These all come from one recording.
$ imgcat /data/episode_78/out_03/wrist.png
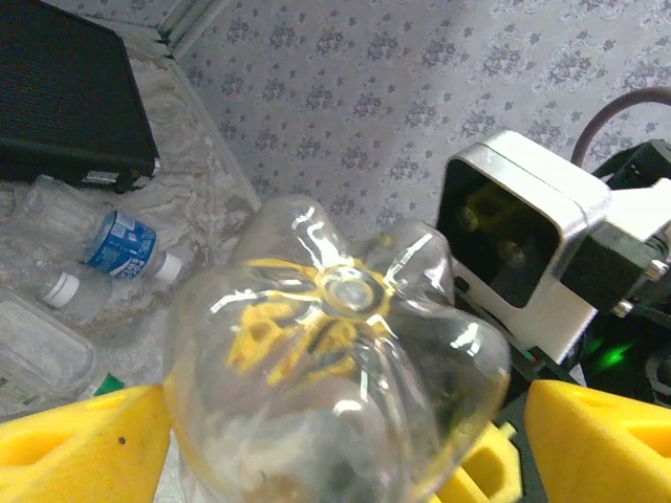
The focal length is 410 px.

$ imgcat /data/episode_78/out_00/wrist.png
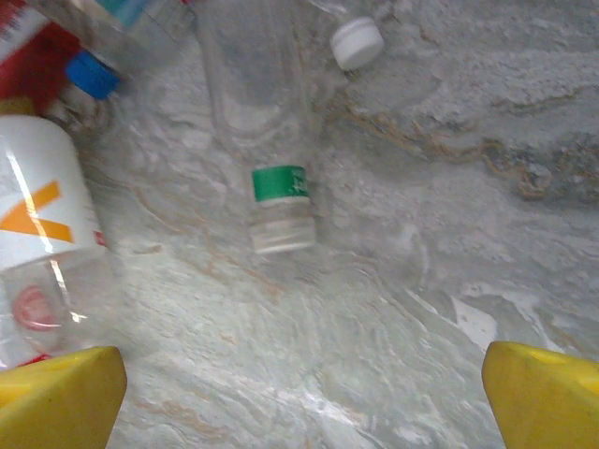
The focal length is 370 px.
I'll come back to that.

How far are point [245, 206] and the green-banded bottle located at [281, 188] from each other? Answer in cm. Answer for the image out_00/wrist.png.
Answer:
6.0
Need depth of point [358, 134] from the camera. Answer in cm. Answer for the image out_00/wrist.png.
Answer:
25.3
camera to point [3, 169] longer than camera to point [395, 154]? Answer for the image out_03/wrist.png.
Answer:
No
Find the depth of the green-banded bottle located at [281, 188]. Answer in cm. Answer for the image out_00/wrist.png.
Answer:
21.4
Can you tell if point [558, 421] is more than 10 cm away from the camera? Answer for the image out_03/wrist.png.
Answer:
No
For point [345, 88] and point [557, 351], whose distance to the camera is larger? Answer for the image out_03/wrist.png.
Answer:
point [345, 88]
